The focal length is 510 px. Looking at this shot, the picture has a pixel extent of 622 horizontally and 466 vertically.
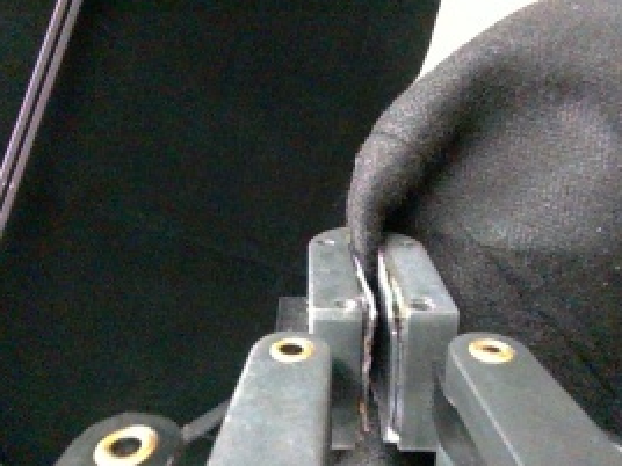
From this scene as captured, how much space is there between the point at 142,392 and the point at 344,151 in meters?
0.819

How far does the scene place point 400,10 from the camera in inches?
50.52

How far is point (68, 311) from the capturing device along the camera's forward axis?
1158 millimetres

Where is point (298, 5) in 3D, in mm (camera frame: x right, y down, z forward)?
(-29, -527, 1172)

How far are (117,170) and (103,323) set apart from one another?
372mm

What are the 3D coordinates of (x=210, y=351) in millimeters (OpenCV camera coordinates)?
(-269, 316, 1339)

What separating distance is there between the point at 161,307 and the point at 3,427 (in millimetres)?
455

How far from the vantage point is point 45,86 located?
0.981 m

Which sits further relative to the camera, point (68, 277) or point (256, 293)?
point (256, 293)

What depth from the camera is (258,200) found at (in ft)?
4.167

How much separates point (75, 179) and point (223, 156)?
0.328 metres

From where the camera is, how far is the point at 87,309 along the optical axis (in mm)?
1175

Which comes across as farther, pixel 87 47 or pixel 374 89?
pixel 374 89

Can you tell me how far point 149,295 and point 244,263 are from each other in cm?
24.6

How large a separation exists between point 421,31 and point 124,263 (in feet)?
3.131

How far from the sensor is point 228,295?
131.3 cm

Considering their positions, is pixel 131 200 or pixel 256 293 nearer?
pixel 131 200

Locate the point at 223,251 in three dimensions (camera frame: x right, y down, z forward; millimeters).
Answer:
(-219, 47, 1273)

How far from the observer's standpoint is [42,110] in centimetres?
98.7

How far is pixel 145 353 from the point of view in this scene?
4.162 feet

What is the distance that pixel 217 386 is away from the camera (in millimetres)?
1381
